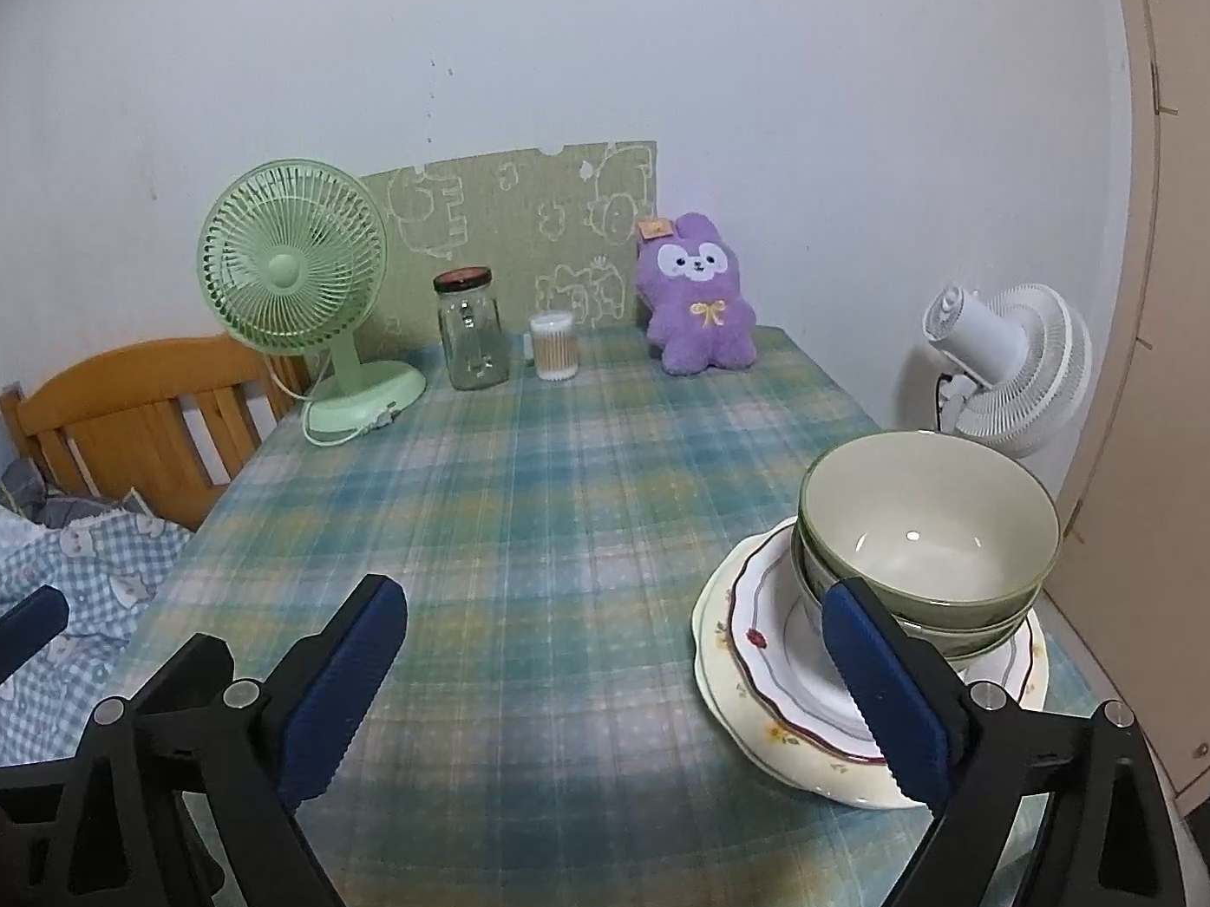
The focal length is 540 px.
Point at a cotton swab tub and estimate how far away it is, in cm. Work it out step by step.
Pixel: (554, 346)
Edge pixels: (546, 311), (554, 382)
Size in pixels = √((554 - 546)² + (382 - 311)²) = 71 px
Physical size ≈ 8.7 cm
Depth = focal length × physical size / size in pixels = 540 × 8.7 / 71 = 66.2 cm
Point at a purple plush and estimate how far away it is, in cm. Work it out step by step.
Pixel: (700, 294)
Edge pixels: (647, 305), (740, 285)
Size in pixels = √((740 - 647)² + (305 - 285)²) = 95 px
Physical size ≈ 12.0 cm
Depth = focal length × physical size / size in pixels = 540 × 12.0 / 95 = 68.2 cm
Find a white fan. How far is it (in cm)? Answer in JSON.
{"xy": [1008, 368], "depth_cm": 62.1}
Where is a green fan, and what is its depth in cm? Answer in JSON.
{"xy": [297, 281], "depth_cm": 44.8}
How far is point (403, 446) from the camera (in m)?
0.54
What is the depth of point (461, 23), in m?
0.53
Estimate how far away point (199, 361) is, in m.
0.67
